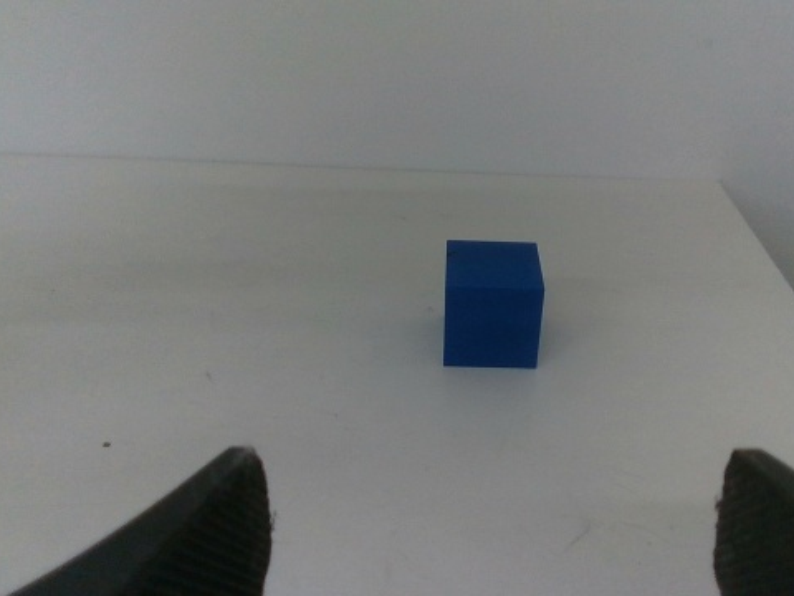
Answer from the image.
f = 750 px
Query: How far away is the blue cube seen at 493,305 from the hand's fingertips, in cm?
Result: 26.3 cm
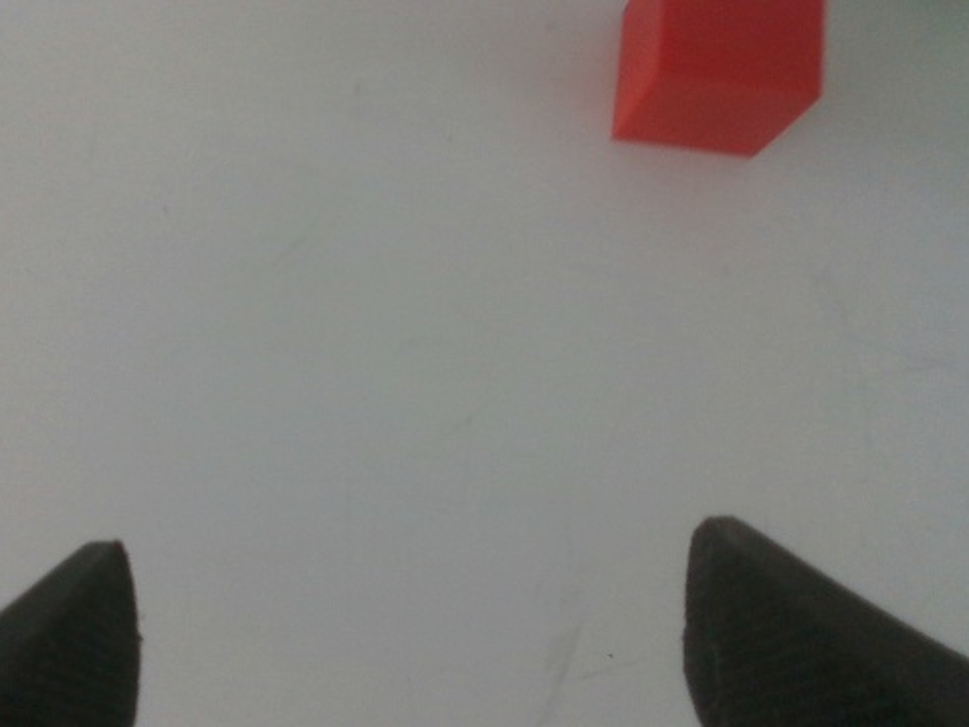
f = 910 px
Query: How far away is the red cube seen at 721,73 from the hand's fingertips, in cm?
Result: 20.6 cm
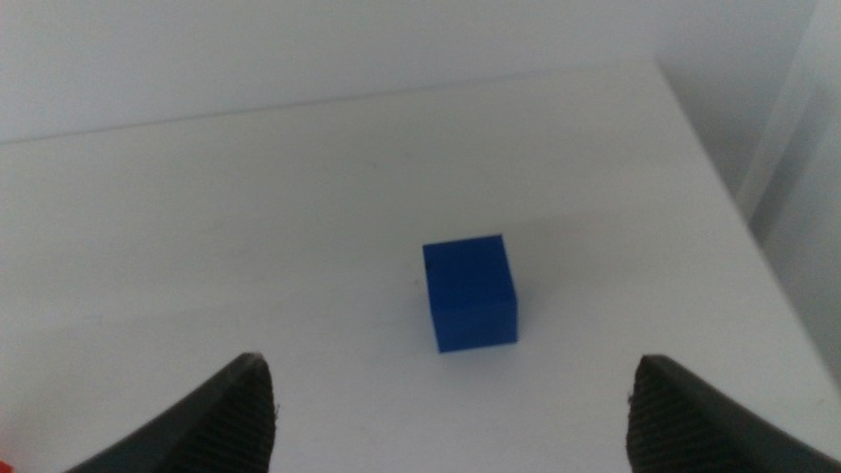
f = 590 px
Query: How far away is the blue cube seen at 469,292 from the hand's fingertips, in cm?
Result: 22.4 cm
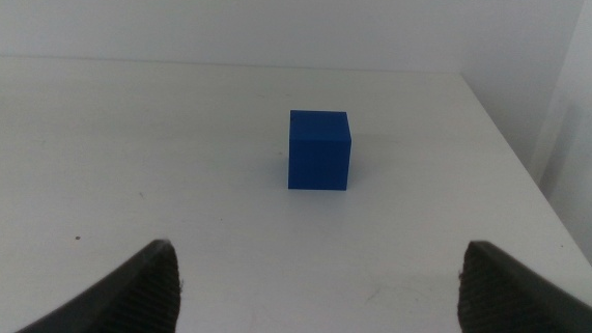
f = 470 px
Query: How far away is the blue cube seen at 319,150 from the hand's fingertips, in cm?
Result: 26.3 cm
